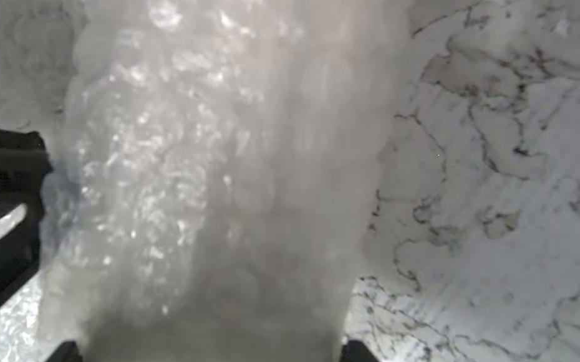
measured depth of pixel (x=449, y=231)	0.128 m
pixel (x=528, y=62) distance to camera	0.117 m
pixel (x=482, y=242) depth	0.128 m
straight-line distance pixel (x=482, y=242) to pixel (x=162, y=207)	0.090 m
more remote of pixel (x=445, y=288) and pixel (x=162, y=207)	Pixel (x=445, y=288)
